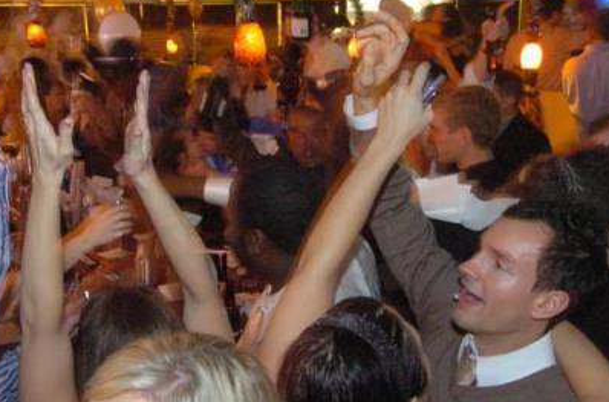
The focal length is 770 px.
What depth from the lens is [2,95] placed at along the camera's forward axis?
16.5 ft

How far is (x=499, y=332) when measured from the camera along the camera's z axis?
1732 mm

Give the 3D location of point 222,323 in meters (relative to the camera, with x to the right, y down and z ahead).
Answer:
(-0.21, 0.31, 1.91)

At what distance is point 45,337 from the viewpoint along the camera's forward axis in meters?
1.58

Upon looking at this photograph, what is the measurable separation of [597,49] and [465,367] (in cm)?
458

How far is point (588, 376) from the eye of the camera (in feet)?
5.20

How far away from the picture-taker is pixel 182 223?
1.90m

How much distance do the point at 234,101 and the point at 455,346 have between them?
4.82 metres

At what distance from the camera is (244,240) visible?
218 cm

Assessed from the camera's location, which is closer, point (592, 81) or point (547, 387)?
point (547, 387)

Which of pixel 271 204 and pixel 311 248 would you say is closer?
pixel 311 248

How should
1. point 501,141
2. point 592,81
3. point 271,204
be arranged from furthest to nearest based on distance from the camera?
point 592,81 > point 501,141 > point 271,204

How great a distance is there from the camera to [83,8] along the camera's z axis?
44.4 feet

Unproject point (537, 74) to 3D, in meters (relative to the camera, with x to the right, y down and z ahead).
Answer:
(2.29, -1.26, 7.85)

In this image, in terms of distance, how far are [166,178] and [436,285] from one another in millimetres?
1725

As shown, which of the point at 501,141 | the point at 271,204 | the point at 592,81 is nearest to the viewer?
the point at 271,204

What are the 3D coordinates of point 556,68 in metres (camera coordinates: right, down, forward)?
(2.42, -1.29, 7.68)

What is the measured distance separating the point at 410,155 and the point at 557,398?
2.84 metres

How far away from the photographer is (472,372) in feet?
5.81

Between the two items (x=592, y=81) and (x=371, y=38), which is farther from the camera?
(x=592, y=81)

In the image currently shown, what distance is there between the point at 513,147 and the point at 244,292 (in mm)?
1514

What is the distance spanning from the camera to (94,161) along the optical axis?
14.6ft

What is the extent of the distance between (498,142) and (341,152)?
108 centimetres
